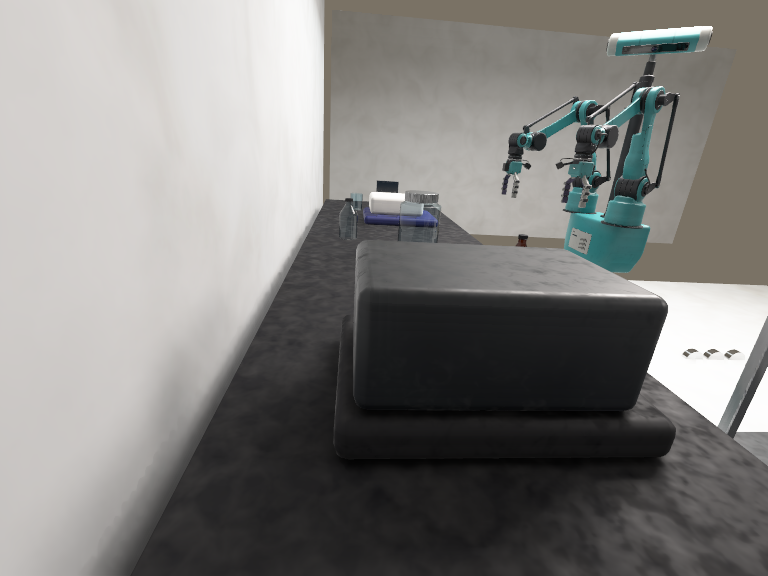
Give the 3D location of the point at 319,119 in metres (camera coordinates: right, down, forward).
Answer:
(-0.577, -1.507, 3.412)

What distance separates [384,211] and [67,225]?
2207mm

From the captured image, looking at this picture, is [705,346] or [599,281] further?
[705,346]

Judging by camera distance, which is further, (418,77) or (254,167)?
(418,77)

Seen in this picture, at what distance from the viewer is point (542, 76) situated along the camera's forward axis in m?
6.156

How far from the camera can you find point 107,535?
0.522 metres

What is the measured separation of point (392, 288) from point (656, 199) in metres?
8.324

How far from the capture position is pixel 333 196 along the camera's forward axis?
6581 mm

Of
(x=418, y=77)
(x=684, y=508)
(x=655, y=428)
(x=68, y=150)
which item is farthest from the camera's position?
(x=418, y=77)

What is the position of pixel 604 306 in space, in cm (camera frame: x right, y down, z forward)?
(33.9, 2.8, 58.7)

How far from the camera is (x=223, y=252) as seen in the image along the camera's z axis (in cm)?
95.8

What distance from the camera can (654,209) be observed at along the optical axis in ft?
23.240

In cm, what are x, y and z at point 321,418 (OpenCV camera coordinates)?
(-12.0, 25.0, 73.1)

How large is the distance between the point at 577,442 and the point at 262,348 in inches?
28.17

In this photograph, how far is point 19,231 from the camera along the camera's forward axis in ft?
1.205

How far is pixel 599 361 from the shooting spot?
0.619 metres

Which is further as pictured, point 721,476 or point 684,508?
point 721,476

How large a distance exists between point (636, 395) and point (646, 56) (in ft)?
25.479

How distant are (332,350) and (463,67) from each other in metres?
6.385

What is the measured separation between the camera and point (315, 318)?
1.143 meters

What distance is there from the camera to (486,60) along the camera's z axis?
601.7 centimetres

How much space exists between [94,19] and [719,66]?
8.934m

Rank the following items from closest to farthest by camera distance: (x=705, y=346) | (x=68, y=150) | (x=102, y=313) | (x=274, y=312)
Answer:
(x=68, y=150)
(x=102, y=313)
(x=274, y=312)
(x=705, y=346)
